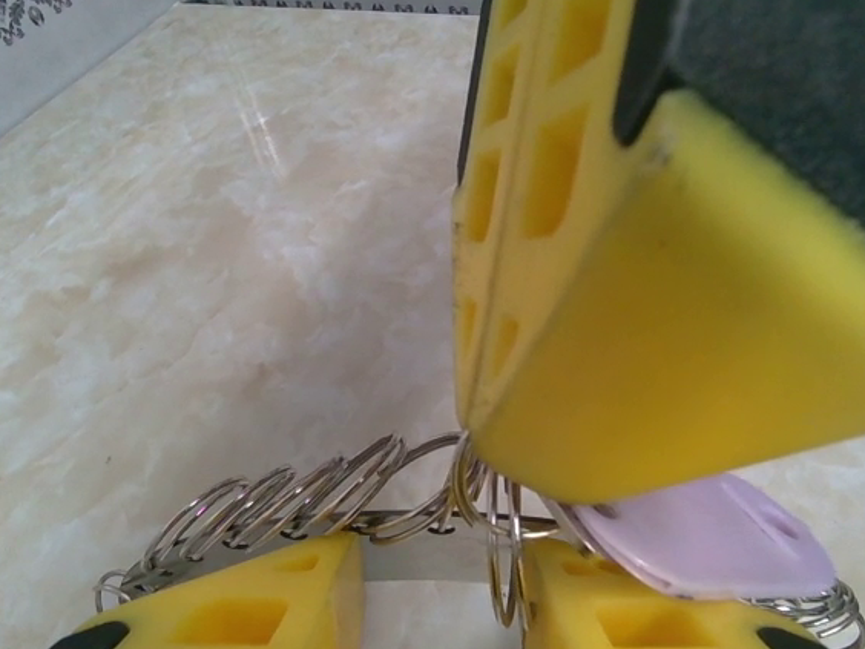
Input: Left or right: where is the lilac key located at (707, 531) relative to the jaws?
Output: right
